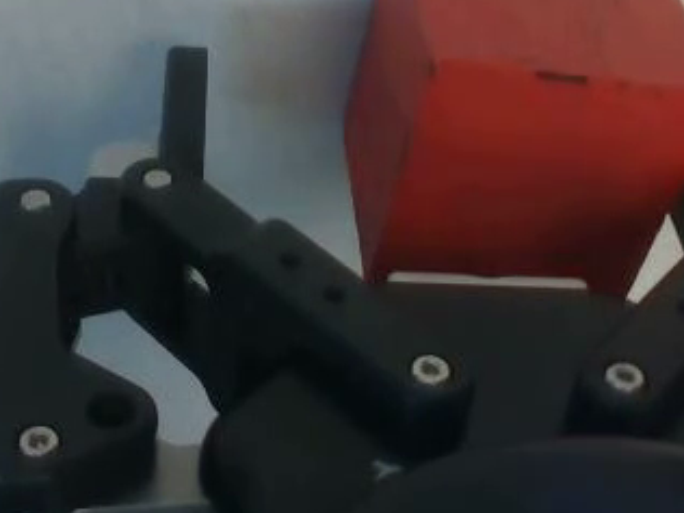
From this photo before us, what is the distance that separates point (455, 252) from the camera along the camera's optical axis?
0.230 m

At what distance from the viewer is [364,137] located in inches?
9.75

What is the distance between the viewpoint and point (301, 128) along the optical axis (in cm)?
27.1

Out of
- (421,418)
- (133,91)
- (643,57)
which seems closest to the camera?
(421,418)

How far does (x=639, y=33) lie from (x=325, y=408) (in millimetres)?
105

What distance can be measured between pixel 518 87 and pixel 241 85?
0.074 metres

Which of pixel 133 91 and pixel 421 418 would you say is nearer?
pixel 421 418

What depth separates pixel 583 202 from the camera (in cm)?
22.0

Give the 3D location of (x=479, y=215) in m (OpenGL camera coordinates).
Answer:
(0.023, 0.007, -0.222)

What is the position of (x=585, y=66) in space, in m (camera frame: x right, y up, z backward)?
(0.038, 0.030, -0.208)

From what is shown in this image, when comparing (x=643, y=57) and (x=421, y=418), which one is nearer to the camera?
(x=421, y=418)

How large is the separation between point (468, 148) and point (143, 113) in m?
0.081

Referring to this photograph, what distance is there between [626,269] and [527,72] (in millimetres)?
45

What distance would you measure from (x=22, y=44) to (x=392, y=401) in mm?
145

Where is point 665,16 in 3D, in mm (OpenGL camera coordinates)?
(54, 40, -226)

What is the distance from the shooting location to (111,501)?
5.64 inches

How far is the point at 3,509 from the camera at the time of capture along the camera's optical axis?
0.454ft

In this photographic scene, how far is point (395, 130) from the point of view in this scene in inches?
8.69

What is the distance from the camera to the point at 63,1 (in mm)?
246

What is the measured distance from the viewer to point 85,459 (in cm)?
13.8

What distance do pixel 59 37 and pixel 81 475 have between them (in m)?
0.133

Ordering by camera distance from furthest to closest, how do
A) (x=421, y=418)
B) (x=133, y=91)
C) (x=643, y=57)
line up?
(x=133, y=91) > (x=643, y=57) > (x=421, y=418)
